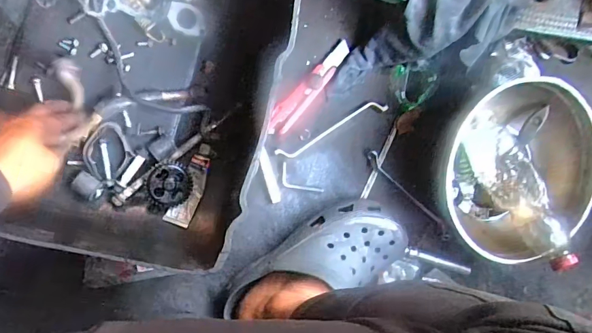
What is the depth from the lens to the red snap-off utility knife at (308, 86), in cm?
60.1
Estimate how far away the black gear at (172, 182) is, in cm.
54.6
